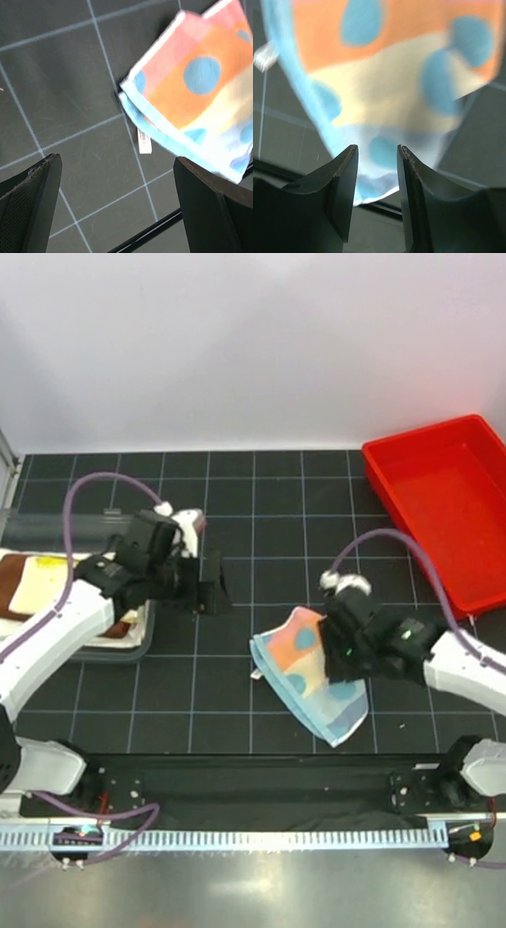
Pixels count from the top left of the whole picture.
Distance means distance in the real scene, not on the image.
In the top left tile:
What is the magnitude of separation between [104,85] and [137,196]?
16.0 cm

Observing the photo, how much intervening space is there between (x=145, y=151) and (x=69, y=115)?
0.112 metres

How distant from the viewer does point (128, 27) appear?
0.269 meters

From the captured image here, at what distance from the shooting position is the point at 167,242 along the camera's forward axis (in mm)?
376

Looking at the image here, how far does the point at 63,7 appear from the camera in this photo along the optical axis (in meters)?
0.237

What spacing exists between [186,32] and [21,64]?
18.1 centimetres

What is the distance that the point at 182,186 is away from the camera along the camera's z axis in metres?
0.128

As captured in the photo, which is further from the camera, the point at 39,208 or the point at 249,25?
the point at 249,25

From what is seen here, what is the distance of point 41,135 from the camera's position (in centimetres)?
25.8

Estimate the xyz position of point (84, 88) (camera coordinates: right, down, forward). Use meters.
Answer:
(-0.046, -0.041, 0.266)

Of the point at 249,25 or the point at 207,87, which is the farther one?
the point at 249,25

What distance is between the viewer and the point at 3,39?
0.222m

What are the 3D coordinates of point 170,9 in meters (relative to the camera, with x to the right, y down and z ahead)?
(0.052, -0.138, 0.286)

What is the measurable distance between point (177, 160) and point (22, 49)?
184mm

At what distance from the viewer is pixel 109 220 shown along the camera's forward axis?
0.322 m

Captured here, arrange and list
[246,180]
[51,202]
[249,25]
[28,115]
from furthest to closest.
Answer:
[246,180], [249,25], [28,115], [51,202]

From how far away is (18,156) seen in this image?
25.3 centimetres
